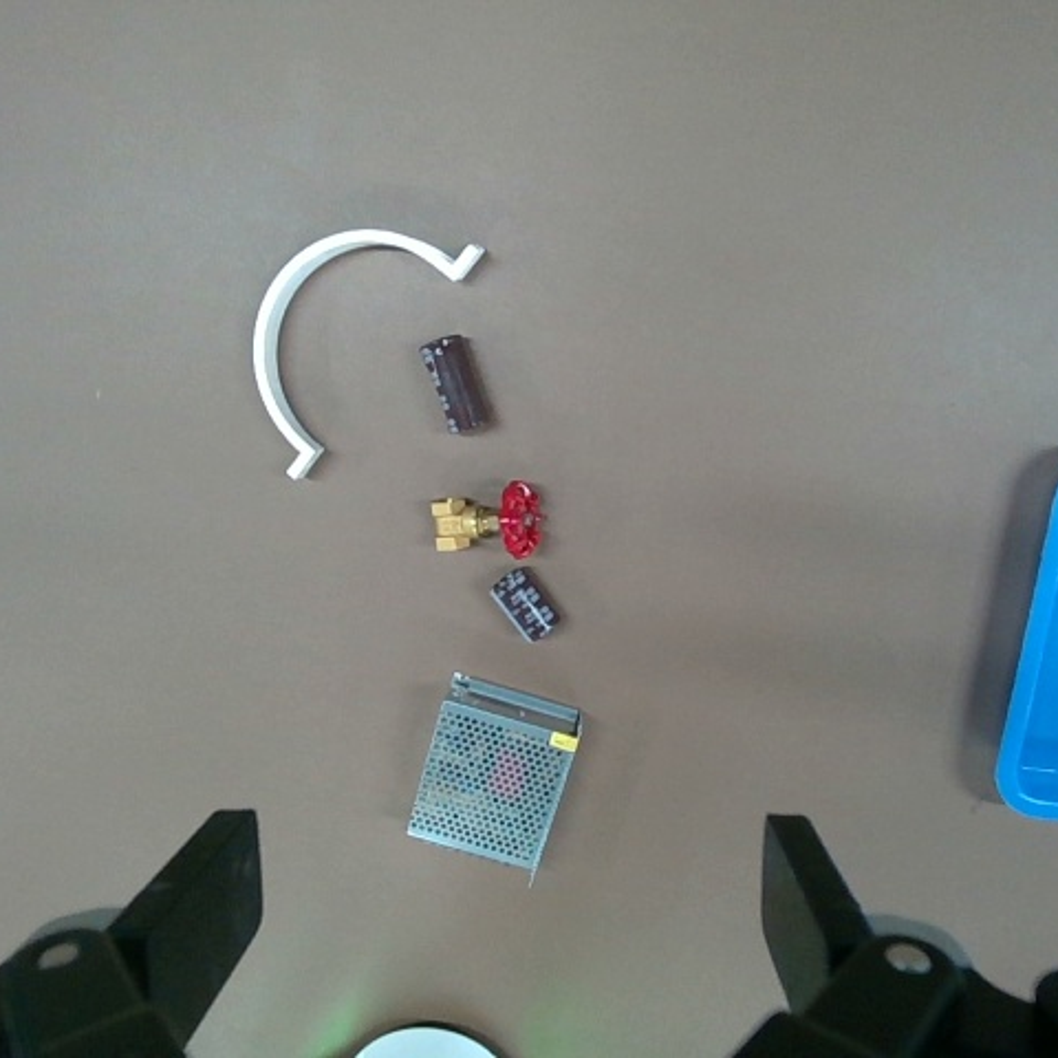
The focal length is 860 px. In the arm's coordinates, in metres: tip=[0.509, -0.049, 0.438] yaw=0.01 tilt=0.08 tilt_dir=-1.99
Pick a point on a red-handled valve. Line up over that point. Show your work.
Red-handled valve: pixel (492, 523)
Going straight down, the gripper lands at: (572, 524)
Offset right in the image: about -0.054 m
Offset up in the image: about 0.005 m
Image right, in the arm's axes = (cos(yaw), sin(yaw)) = (cos(0.01), sin(0.01)) = (1.000, 0.010)
Image up, in the arm's axes = (-sin(yaw), cos(yaw)) = (-0.010, 1.000)
Move = offset right * image right + offset up * image up = -0.054 * (1.000, 0.010) + 0.005 * (-0.010, 1.000) = (-0.054, 0.004) m
New position = tip + move = (0.509, -0.049) + (-0.054, 0.004) = (0.455, -0.045) m
Distance to move = sqrt((-0.054)^2 + 0.004^2) = 0.054 m
Already lined up (within 0.02 m)? 0.054 >= 0.02, so no
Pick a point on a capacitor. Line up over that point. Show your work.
Capacitor: pixel (457, 380)
Going straight down, the gripper lands at: (572, 524)
Offset right in the image: about -0.074 m
Offset up in the image: about 0.101 m
Image right, in the arm's axes = (cos(yaw), sin(yaw)) = (cos(0.01), sin(0.01)) = (1.000, 0.010)
Image up, in the arm's axes = (-sin(yaw), cos(yaw)) = (-0.010, 1.000)
Move = offset right * image right + offset up * image up = -0.074 * (1.000, 0.010) + 0.101 * (-0.010, 1.000) = (-0.075, 0.100) m
New position = tip + move = (0.509, -0.049) + (-0.075, 0.100) = (0.434, 0.051) m
Distance to move = sqrt((-0.075)^2 + 0.100^2) = 0.125 m
Already lined up (within 0.02 m)? 0.125 >= 0.02, so no
